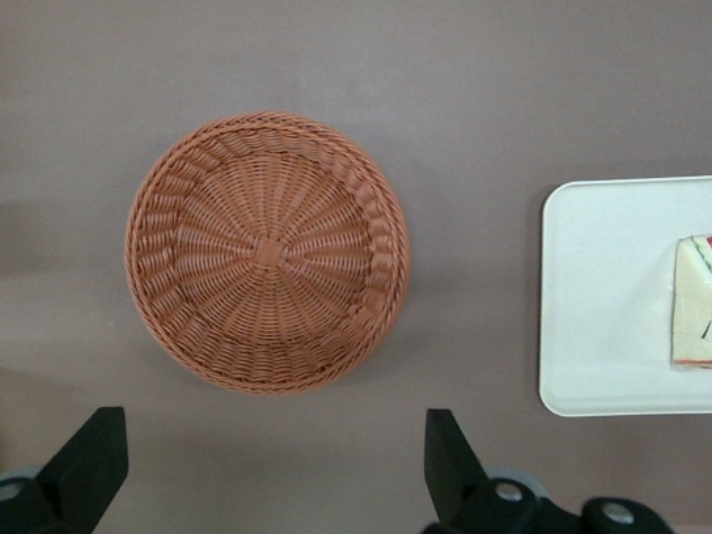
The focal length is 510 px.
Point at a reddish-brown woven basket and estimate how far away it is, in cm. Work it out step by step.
Position in the image: (268, 253)
Endpoints: (126, 253), (409, 253)
Size in the image = 409 - 126 = 283 px
Real size ~ 29.0 cm
Depth = focal length * real size / size in the image = 510 * 29.0 / 283 = 52.3 cm
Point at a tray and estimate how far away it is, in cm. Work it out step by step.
Position in the image: (611, 232)
Endpoints: (636, 179), (636, 414)
Size in the image = 414 - 179 = 235 px
Real size ~ 26.5 cm
Depth = focal length * real size / size in the image = 510 * 26.5 / 235 = 57.5 cm
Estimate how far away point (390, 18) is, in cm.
53.1
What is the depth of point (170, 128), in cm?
55.9
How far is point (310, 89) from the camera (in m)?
0.545
